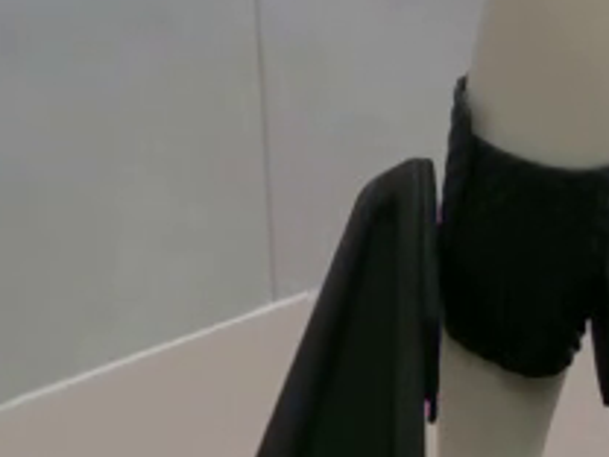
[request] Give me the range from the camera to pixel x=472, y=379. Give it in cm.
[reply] About 11.3 centimetres from the camera.
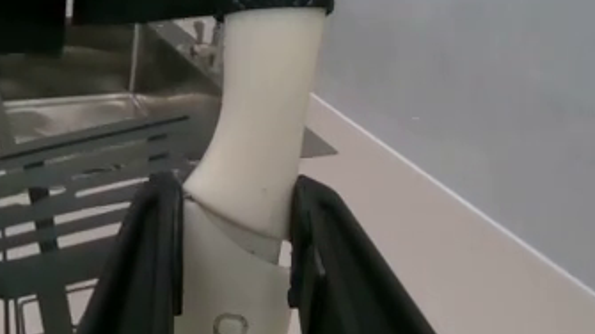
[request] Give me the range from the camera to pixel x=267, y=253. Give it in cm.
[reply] About 11.4 centimetres from the camera.
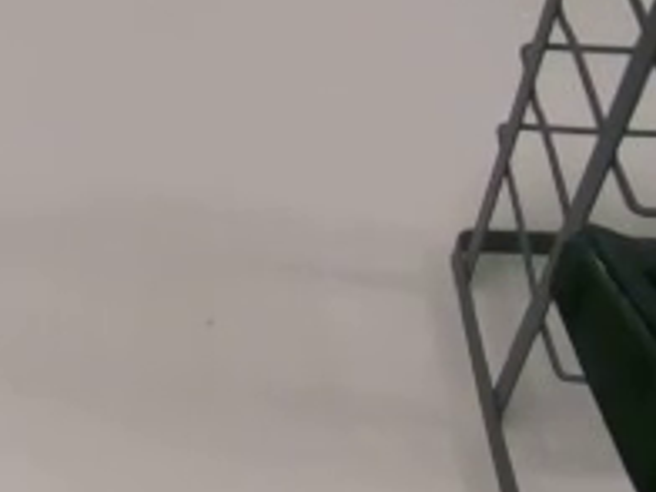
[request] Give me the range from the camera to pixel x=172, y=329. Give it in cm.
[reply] About 41.7 centimetres from the camera.
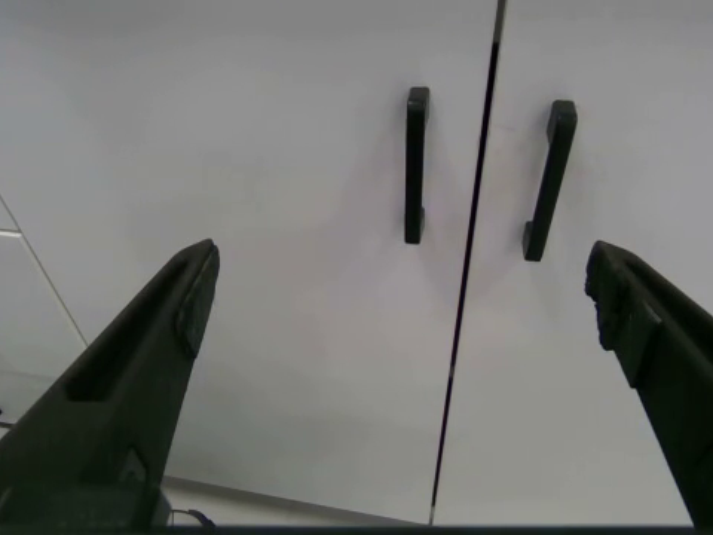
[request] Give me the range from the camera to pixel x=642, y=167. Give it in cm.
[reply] About 30.1 centimetres from the camera.
